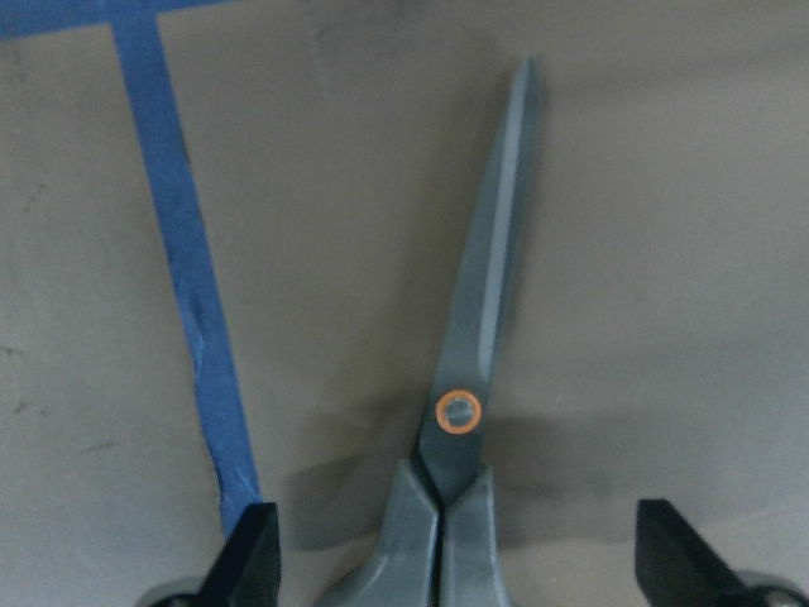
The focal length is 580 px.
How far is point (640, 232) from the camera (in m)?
0.143
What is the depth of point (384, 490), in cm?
15.1
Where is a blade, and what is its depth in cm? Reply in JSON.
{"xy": [448, 455], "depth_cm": 14.3}
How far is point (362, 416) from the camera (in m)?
0.147
